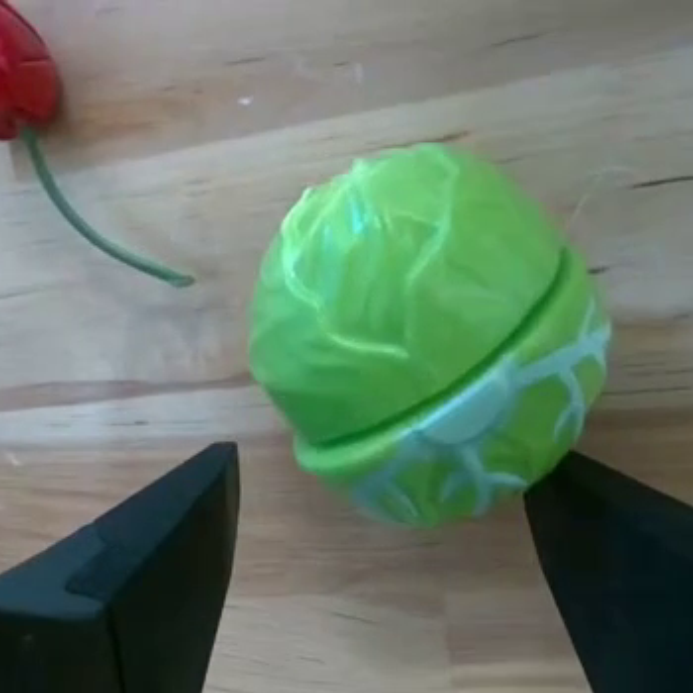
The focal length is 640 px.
Query: the green lettuce-like ball near (424, 337) less than 2 centimetres from the end effector fingertips
Answer yes or no.
Result: no
Query: the green stem near (68, 208) less than 3 centimetres from the end effector fingertips
Answer yes or no.
Result: no
